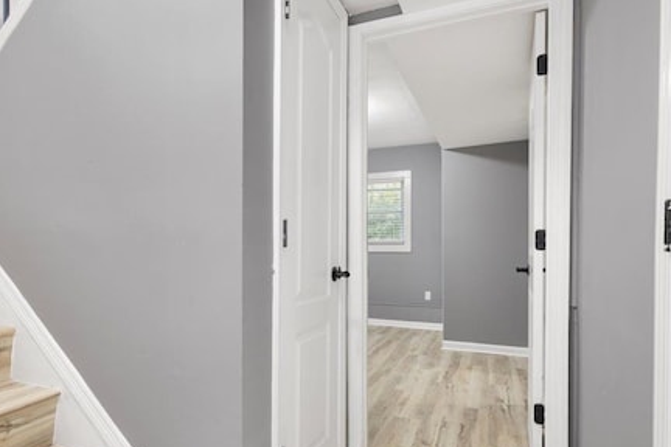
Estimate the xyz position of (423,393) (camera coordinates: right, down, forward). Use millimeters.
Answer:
(637, 1277, 3429)

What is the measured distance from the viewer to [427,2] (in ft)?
6.98

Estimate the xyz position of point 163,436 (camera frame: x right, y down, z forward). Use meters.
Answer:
(-0.50, 0.63, 1.24)

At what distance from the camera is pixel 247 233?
4.06 ft

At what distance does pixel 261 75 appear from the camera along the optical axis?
135cm

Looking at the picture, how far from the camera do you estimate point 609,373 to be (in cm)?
141

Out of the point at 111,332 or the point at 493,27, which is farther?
the point at 493,27

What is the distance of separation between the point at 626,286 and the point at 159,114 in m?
1.35

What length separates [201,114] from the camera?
4.13 ft

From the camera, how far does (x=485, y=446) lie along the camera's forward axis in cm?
248

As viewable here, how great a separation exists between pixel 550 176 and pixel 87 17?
1.81 m

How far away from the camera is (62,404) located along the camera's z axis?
52.4 inches

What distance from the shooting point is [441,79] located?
320cm

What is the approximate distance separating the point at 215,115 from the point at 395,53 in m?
1.75

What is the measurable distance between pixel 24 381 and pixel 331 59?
1.76 metres

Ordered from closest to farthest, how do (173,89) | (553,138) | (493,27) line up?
(173,89), (553,138), (493,27)

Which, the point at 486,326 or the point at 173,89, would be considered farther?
the point at 486,326

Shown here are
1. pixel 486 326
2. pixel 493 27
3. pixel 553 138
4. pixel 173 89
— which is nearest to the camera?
pixel 173 89

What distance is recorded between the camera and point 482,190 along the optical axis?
519cm

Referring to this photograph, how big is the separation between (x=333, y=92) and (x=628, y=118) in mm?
1127

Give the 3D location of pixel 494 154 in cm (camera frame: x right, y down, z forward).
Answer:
(164, -71, 515)

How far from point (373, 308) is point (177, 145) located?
558cm

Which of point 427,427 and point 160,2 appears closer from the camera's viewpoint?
point 160,2
